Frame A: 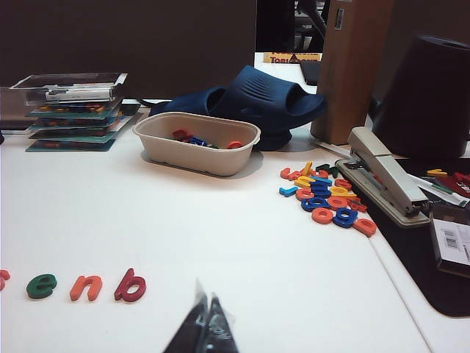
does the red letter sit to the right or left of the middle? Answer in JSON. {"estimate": "left"}
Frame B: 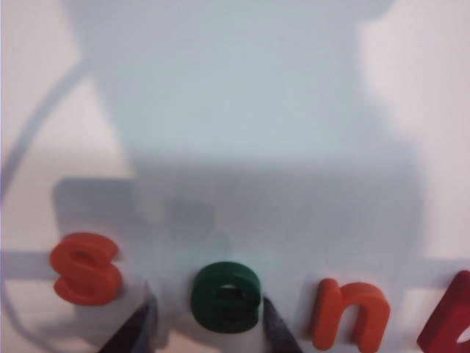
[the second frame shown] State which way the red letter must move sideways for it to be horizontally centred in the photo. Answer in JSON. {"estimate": "right"}
